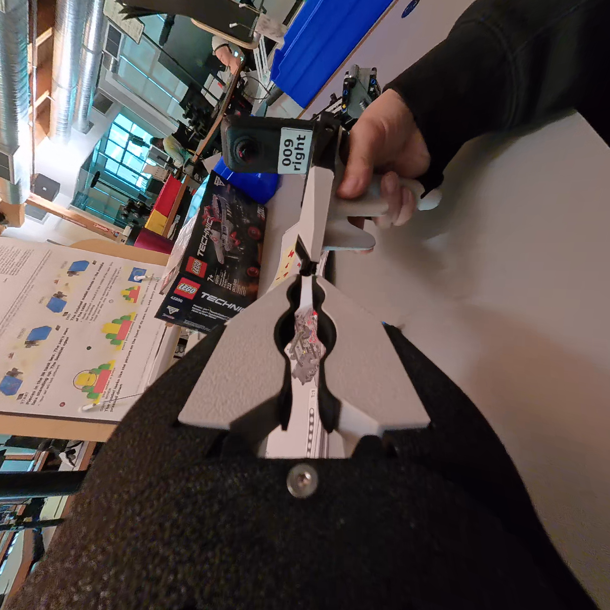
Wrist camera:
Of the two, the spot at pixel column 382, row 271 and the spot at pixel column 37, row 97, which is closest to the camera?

the spot at pixel column 382, row 271

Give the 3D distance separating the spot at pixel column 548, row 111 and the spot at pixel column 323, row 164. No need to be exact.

Around 0.19 m.

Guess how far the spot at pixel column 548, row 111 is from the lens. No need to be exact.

0.20 m or so.

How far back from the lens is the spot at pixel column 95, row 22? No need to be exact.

I'd estimate 4.61 m.

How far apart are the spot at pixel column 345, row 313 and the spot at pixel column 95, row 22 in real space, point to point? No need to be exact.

Around 7.79 m.

